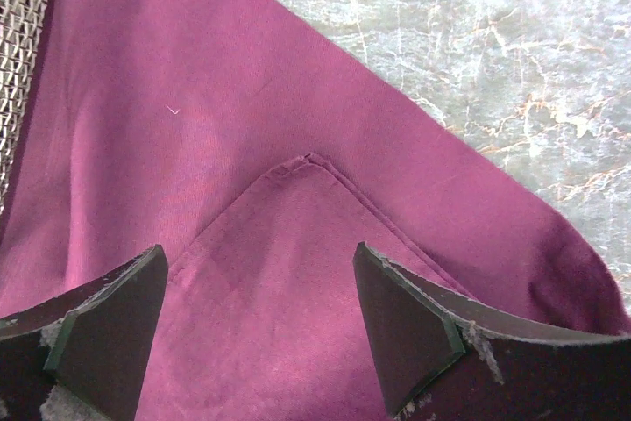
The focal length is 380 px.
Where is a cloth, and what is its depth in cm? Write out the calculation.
Position in the image: (194, 91)
Opposite edges: (8, 210), (553, 210)
Apparent size = 553 − 8 = 545 px
Physical size ≈ 26.2 cm
Distance = focal length × physical size ÷ apparent size = 380 × 26.2 ÷ 545 = 18.3 cm
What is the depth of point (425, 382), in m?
0.086
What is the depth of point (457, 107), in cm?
17.9
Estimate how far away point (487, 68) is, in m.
0.176
